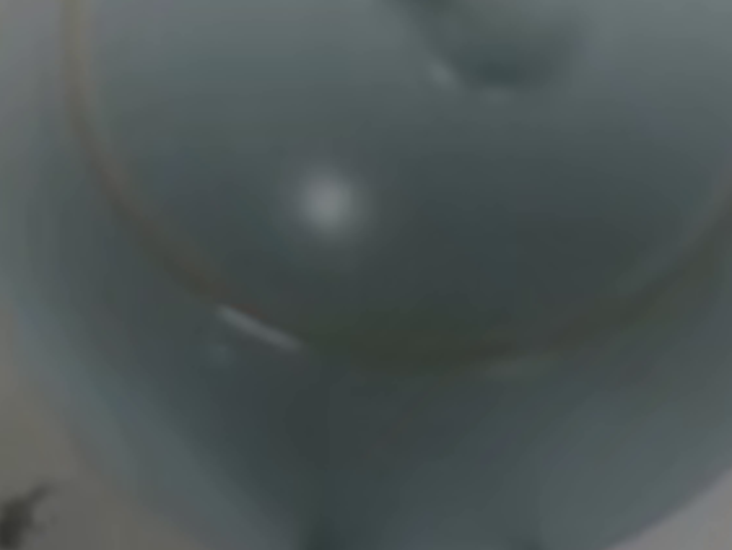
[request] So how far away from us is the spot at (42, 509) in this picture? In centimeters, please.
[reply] 24.2
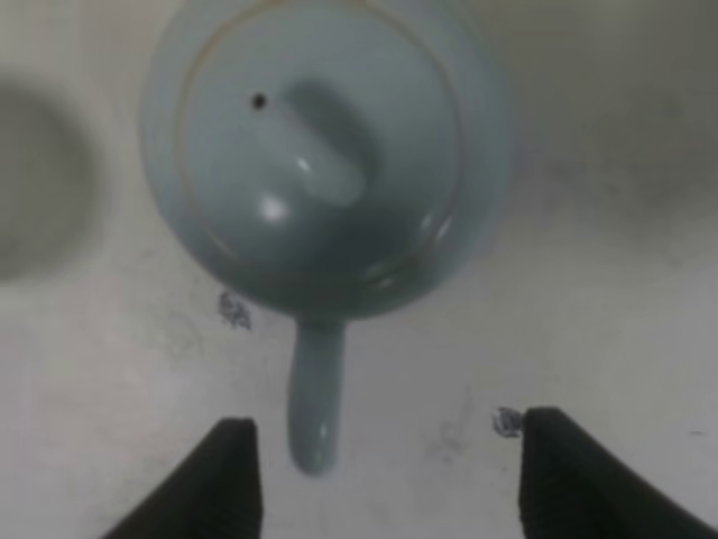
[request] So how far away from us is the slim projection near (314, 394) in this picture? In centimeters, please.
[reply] 20.0
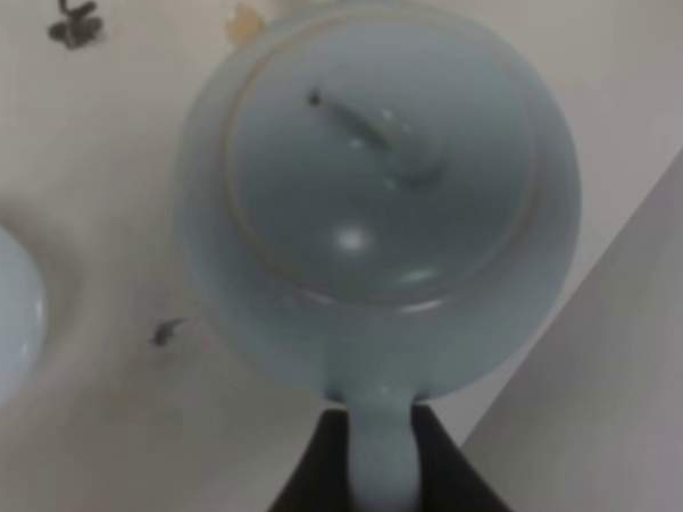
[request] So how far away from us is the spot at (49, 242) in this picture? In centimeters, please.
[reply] 19.0
